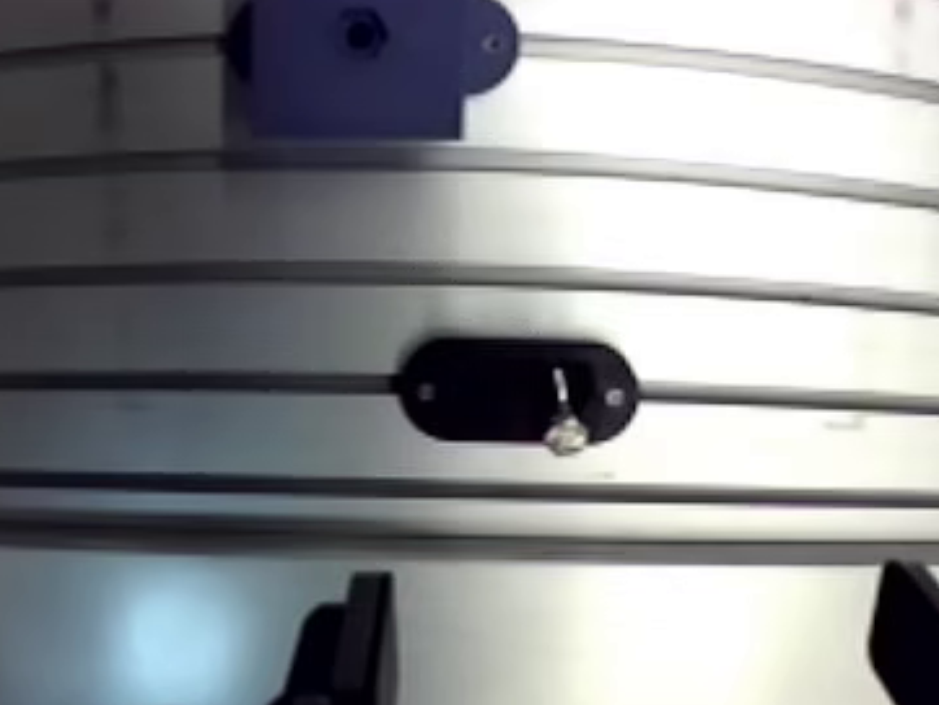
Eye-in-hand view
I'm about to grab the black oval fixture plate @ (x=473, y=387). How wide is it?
0.044 m

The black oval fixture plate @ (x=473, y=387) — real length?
0.106 m

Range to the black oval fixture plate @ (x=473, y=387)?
0.427 m

